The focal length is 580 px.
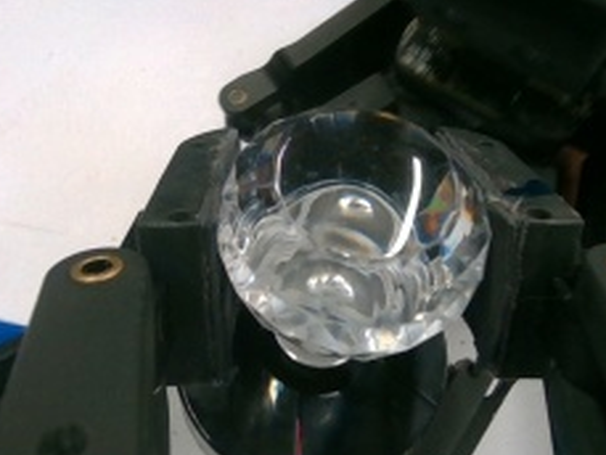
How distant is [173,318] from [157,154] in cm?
22.6

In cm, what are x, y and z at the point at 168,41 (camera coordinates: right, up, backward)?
(-8.7, 12.0, -36.8)

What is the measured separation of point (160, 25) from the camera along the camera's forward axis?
0.38m

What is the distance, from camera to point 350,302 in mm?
78

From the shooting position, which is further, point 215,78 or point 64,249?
point 215,78

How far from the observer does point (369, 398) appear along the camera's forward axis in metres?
0.10

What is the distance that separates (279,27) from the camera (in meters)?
0.40

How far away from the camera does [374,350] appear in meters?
0.08

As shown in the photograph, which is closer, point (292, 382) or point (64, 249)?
point (292, 382)

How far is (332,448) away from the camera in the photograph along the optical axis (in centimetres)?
9.8

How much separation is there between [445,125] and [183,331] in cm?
8.9

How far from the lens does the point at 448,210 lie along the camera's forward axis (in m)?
0.08

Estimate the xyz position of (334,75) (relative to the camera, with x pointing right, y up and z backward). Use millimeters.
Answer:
(9, 41, -154)

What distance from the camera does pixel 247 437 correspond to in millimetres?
97

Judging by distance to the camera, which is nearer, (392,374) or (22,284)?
(392,374)

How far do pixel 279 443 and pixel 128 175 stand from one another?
21.0 centimetres

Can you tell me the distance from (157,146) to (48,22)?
145 mm
